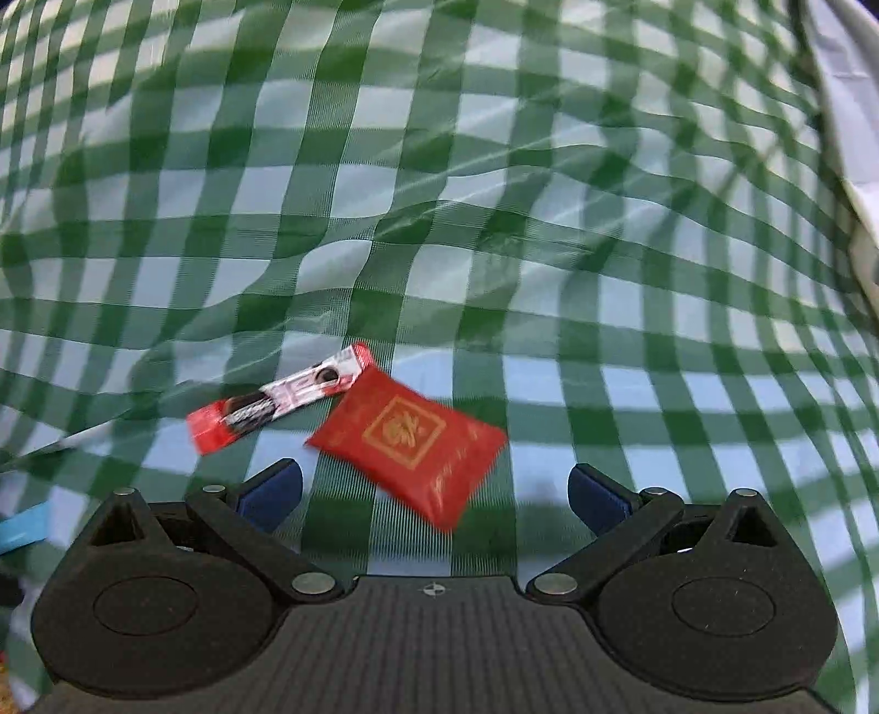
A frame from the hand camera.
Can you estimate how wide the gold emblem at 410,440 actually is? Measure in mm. about 28 millimeters
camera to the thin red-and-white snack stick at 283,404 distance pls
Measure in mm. about 188 millimeters
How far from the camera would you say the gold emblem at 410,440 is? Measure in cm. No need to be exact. about 18 centimeters
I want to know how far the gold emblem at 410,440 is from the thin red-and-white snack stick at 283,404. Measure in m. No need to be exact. about 0.06 meters
